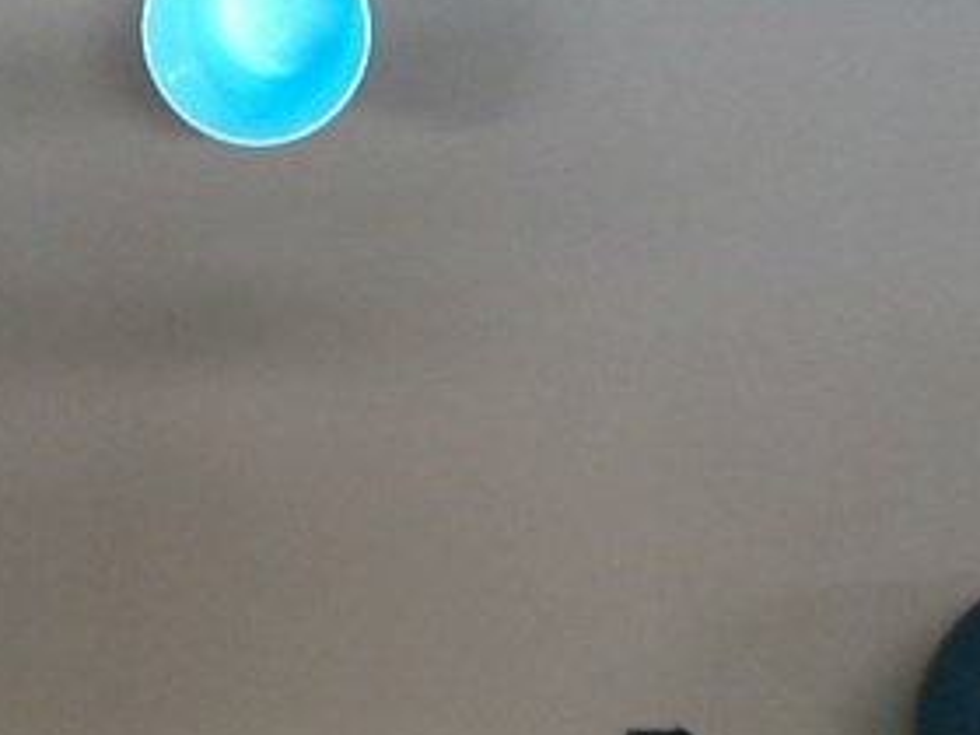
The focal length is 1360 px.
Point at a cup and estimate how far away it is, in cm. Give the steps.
Location: (253, 22)
Edges: (145, 29), (369, 29)
Apparent size = 369 - 145 = 224 px
Real size ≈ 8.1 cm
Depth = focal length · real size / apparent size = 1360 · 8.1 / 224 = 49.2 cm
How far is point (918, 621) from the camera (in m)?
0.570
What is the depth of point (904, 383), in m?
0.540
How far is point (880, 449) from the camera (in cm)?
54.9
